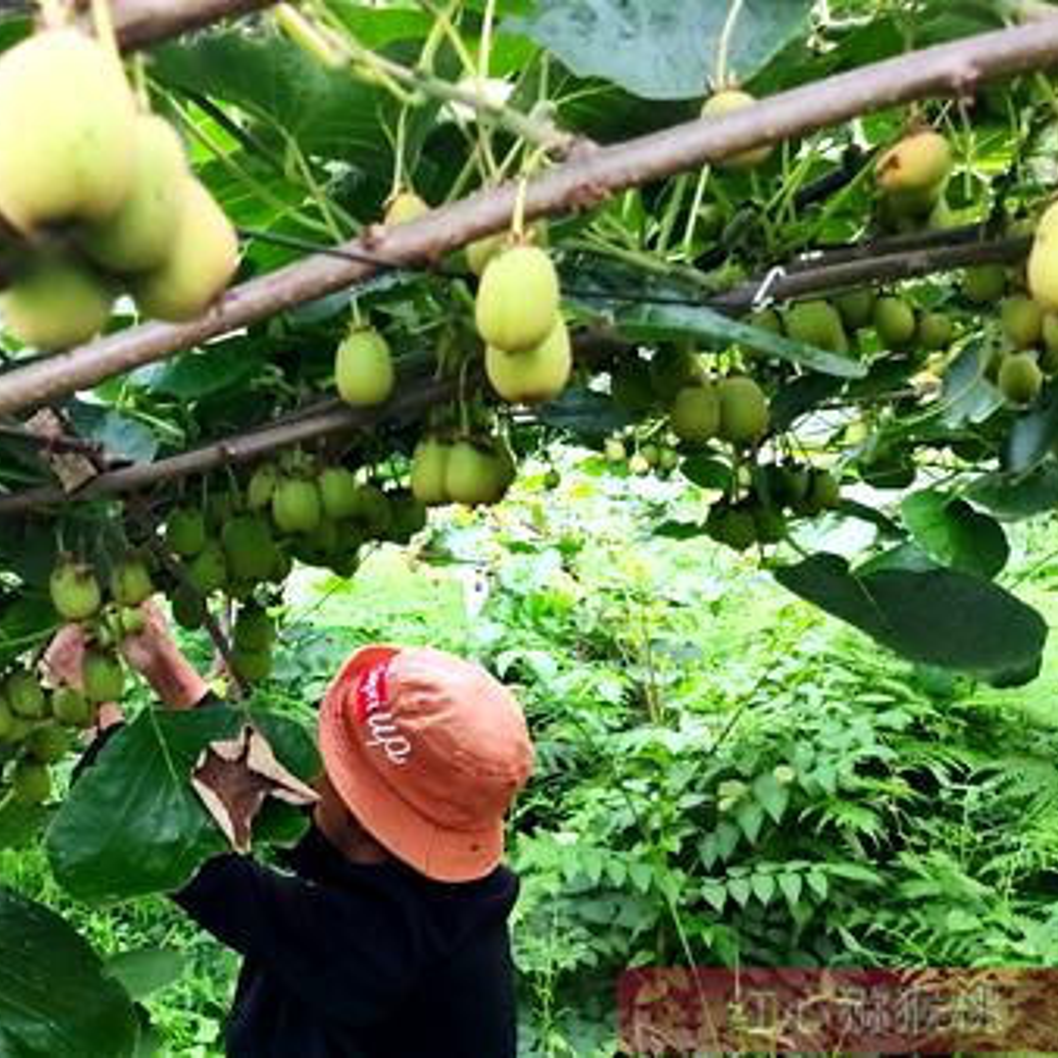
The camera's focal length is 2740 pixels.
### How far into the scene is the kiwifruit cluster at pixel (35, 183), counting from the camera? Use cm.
~88.7 cm

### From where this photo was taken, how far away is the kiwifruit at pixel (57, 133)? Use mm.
~884 mm

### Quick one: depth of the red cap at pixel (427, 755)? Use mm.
~2054 mm

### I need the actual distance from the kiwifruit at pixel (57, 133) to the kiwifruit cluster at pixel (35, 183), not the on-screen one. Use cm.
~1.8 cm

